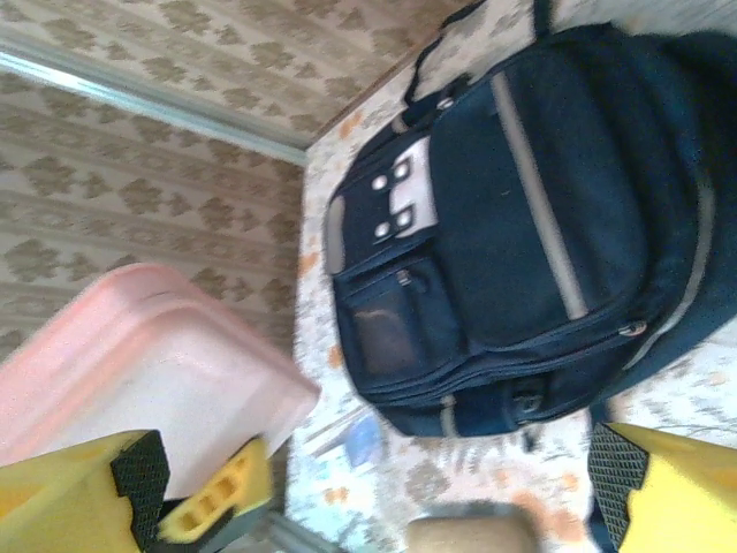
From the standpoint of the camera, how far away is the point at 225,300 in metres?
0.85

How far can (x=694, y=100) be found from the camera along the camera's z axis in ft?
0.92

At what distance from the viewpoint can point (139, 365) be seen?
0.464 feet

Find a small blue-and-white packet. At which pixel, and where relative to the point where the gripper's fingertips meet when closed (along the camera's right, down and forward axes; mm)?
(359, 438), offset (-18, 195, 545)

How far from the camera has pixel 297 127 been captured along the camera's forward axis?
930 millimetres

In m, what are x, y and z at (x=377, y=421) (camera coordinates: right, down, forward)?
(0.007, 0.198, 0.615)

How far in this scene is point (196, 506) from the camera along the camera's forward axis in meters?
0.23

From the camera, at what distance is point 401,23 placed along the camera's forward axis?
651mm

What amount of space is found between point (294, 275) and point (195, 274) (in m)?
0.20

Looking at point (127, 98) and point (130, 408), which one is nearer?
point (130, 408)

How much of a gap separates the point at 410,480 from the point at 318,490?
232mm

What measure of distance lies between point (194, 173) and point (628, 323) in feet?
2.58

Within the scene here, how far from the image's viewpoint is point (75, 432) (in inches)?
5.43

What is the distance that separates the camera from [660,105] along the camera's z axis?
12.01 inches

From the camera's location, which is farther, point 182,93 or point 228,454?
point 182,93

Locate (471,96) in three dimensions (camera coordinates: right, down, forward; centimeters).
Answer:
(9.2, -16.6, 41.3)

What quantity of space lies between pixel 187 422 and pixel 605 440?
0.520 feet

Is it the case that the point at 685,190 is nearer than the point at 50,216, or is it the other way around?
the point at 685,190
